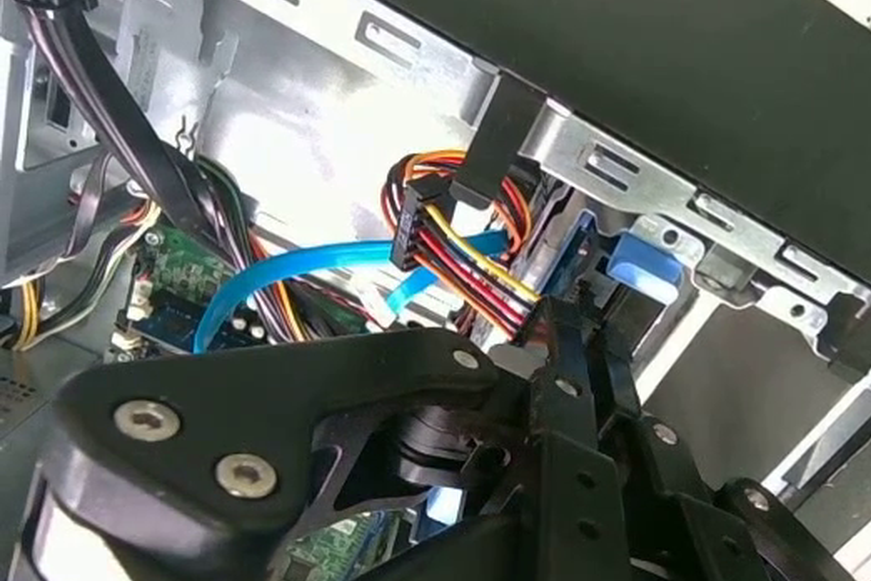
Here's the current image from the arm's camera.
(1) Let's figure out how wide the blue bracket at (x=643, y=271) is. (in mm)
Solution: 10 mm
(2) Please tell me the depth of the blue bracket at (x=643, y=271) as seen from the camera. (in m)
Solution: 0.149 m
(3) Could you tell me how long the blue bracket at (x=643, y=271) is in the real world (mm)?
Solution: 17 mm
